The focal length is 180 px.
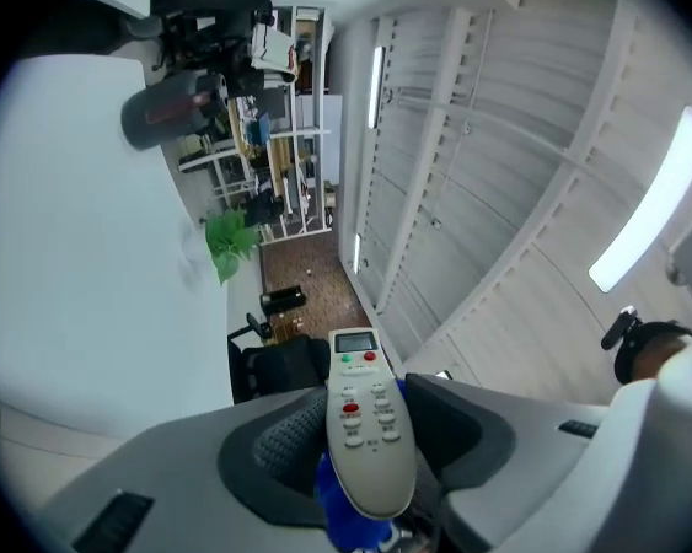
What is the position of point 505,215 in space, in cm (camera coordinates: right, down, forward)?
(149.6, -60.9, 136.1)

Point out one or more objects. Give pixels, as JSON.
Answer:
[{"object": "grey-white remote control", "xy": [365, 422]}]

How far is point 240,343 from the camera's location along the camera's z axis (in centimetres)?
244.9

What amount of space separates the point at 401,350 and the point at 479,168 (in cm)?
414.1

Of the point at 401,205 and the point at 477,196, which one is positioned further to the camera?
the point at 401,205

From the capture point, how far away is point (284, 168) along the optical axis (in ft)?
9.396

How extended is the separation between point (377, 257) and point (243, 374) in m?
3.654

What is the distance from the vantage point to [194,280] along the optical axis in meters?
0.479

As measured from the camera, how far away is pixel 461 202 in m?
1.824

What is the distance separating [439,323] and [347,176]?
348.0 centimetres

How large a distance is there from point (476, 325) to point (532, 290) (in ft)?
2.937

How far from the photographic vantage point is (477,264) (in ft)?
6.013

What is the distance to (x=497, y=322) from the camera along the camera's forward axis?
1677 millimetres

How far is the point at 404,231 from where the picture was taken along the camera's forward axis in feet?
9.336

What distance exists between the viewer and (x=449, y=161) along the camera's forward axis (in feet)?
5.882

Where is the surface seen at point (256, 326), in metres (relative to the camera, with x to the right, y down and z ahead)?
(-0.628, 0.338, 1.213)

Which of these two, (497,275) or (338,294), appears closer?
(497,275)

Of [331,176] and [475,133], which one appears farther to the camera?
[331,176]
